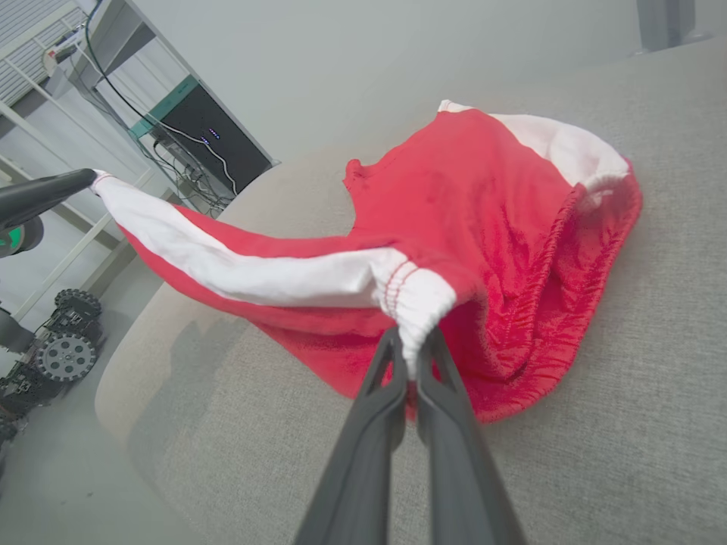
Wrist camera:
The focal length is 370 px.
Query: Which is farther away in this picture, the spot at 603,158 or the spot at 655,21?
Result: the spot at 655,21
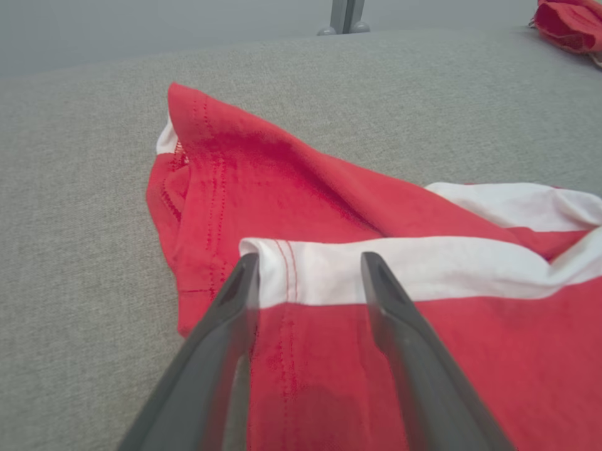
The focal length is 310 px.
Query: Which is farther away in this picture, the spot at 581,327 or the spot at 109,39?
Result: the spot at 109,39
